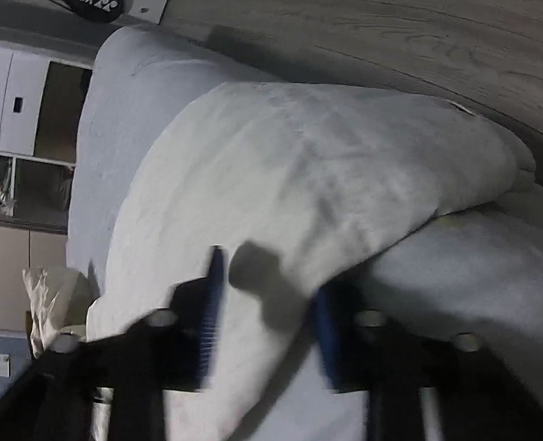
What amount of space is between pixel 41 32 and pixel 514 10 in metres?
1.932

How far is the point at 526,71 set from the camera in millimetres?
325

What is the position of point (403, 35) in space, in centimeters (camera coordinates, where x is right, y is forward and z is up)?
(23.9, 48.1, 32.2)

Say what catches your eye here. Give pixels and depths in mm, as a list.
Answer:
- sleeve [322, 160]: 121 mm

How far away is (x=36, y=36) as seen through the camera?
38.55 inches

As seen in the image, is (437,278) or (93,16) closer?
(437,278)

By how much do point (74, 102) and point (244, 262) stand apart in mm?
1978

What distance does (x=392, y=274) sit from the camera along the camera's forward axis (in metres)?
0.102

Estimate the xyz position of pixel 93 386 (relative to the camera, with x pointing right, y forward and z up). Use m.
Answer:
(-0.044, 0.067, -0.044)

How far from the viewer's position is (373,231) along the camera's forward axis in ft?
0.341

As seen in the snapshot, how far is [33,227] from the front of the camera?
4.495ft

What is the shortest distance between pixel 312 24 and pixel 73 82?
4.985 feet

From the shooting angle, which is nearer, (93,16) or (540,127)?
(540,127)

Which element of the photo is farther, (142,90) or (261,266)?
(142,90)

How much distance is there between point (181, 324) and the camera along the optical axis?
0.269 feet

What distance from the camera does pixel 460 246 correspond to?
96 mm

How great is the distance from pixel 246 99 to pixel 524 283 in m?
0.153

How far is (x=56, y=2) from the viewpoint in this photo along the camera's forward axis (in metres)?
1.147
